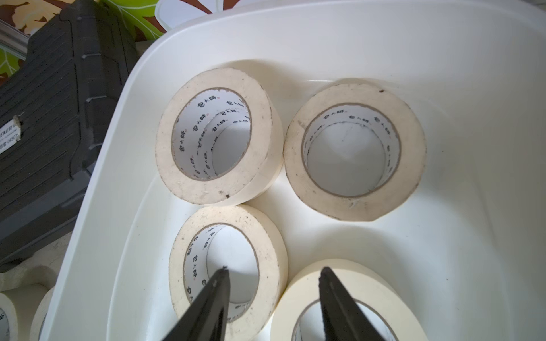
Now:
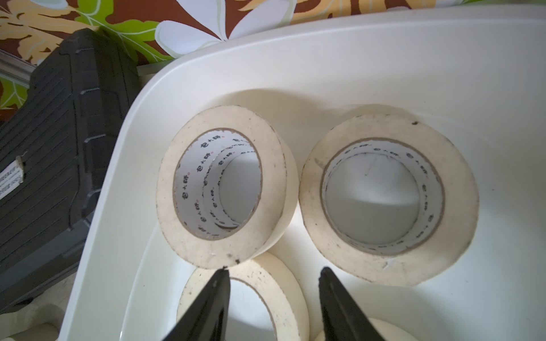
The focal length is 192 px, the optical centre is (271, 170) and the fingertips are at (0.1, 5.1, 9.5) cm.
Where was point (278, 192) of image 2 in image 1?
[265, 138]
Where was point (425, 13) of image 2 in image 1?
out of view
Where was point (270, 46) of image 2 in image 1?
[262, 16]
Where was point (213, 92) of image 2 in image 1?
[209, 59]
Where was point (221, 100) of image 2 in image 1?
[217, 65]
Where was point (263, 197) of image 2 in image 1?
[252, 143]
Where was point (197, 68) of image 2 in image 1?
[197, 34]
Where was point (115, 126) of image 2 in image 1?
[115, 89]
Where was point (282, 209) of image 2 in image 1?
[267, 153]
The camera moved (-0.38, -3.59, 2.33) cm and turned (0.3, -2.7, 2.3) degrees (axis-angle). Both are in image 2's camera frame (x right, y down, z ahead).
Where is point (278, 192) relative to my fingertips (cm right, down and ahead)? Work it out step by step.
In image 1: (265, 138)
Lens distortion: small, but non-square pixels can throw off triangulation
Depth ≈ 12.8 cm
Right of the camera = (x - centre x) * depth / focal length = (278 - 271) * 12.8 / 192 = 0.5 cm
Down from the camera = (y - centre y) * depth / focal length = (192 - 170) * 12.8 / 192 = 1.5 cm
From the fingertips = (right, down, depth) - fingertips = (0.5, 1.5, 12.8) - (0.1, 5.1, 9.5) = (0.4, -3.6, 3.3) cm
If I closed now, would that point be between the fingertips? no
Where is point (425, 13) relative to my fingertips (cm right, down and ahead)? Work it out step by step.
In image 1: out of view, so can't triangulate
Depth ≈ 10.5 cm
Right of the camera ≈ 8.4 cm
Down from the camera ≈ -8.0 cm
From the fingertips = (right, down, depth) - fingertips = (8.4, -8.0, 10.5) - (0.1, 5.1, 9.5) = (8.3, -13.1, 1.0) cm
If I closed now, would that point be between the fingertips? no
